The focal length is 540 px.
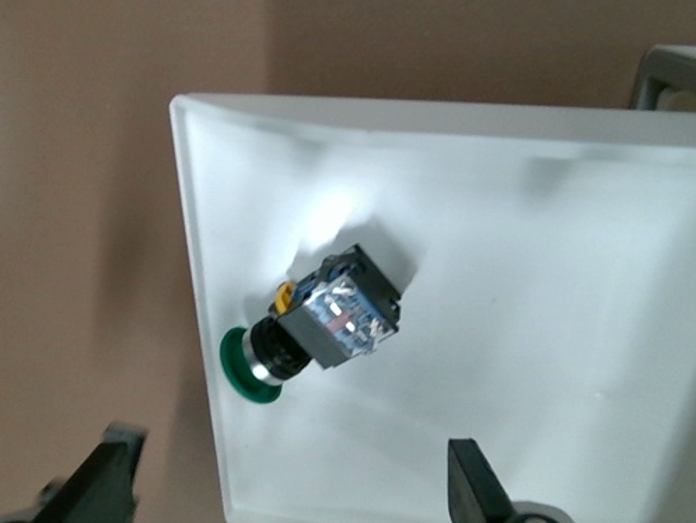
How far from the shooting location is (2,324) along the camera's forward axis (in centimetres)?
40.2

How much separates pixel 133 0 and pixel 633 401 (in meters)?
0.32

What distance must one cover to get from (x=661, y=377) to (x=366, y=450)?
146 mm

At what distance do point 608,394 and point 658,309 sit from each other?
4.8 centimetres

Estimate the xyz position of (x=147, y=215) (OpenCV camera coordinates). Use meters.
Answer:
(-0.127, -0.029, 0.337)

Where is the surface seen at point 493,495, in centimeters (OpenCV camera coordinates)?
(3.1, 5.1, 11.9)

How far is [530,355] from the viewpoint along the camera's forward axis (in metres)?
0.25

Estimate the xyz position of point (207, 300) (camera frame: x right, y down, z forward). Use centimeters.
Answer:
(-6.9, 1.9, 26.5)

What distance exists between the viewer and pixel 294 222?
0.24 metres

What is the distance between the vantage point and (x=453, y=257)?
23.2 centimetres

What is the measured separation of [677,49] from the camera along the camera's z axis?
234 millimetres

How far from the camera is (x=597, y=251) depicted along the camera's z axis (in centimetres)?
22.0

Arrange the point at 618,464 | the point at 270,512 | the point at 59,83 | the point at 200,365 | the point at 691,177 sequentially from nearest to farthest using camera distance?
the point at 691,177 → the point at 618,464 → the point at 59,83 → the point at 270,512 → the point at 200,365

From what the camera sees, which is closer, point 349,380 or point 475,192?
point 475,192

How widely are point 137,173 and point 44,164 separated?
0.213ft

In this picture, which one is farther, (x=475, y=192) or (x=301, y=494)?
(x=301, y=494)

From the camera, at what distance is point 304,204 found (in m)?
0.23

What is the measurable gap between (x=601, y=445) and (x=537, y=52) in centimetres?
18.9

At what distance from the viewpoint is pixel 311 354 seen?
23.0 cm

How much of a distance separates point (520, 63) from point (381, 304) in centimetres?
13.9

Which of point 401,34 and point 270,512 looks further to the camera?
point 270,512

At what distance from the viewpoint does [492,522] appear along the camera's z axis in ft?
0.38

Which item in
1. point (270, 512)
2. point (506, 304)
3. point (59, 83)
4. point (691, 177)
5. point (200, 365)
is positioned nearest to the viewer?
point (691, 177)
